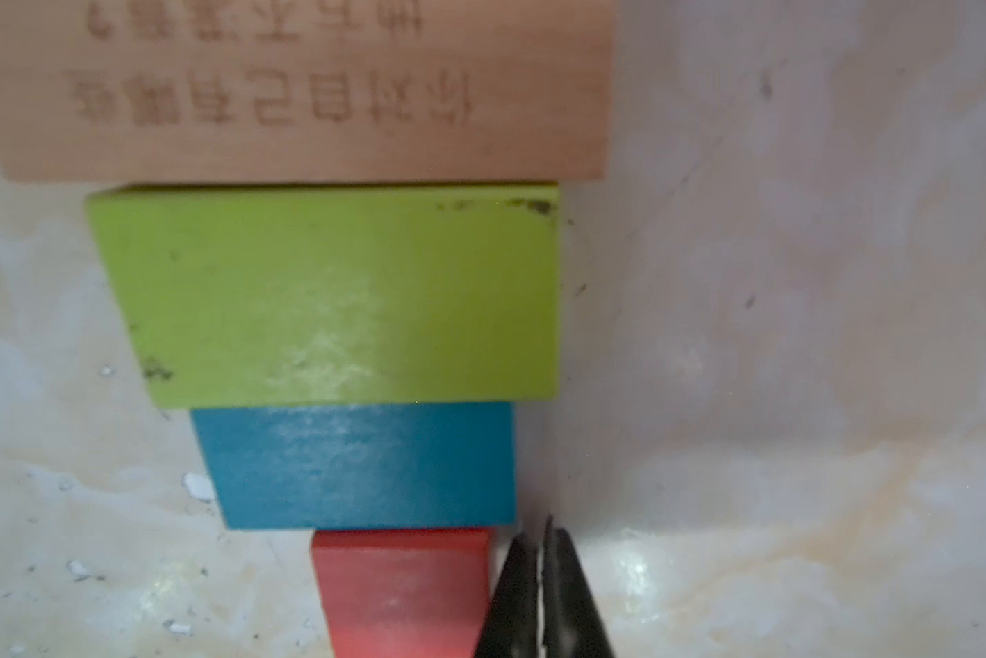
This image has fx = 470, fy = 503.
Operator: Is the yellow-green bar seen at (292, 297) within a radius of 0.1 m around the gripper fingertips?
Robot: yes
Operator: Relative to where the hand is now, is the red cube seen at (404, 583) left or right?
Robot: Relative to the end effector, the red cube seen at (404, 583) falls on the left.
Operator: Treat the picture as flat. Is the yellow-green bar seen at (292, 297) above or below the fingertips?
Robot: In the picture, the yellow-green bar seen at (292, 297) is above the fingertips.
